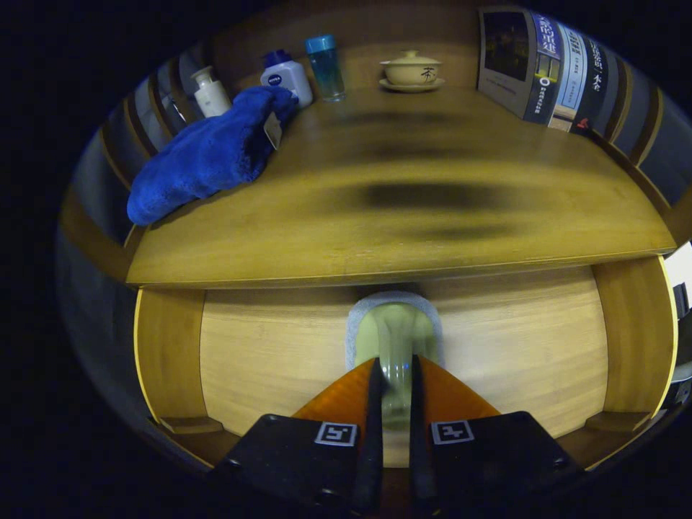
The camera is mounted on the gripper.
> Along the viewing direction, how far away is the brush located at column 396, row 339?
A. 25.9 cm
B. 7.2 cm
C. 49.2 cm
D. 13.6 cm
D
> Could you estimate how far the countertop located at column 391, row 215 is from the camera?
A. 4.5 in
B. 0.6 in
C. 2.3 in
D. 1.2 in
A
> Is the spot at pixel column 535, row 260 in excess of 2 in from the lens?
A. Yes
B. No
A
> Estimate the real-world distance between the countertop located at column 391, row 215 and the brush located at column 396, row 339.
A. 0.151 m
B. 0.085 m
B
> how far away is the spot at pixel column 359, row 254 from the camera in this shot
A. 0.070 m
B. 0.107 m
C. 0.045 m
B
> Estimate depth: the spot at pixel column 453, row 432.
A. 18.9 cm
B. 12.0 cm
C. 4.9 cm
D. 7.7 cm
C
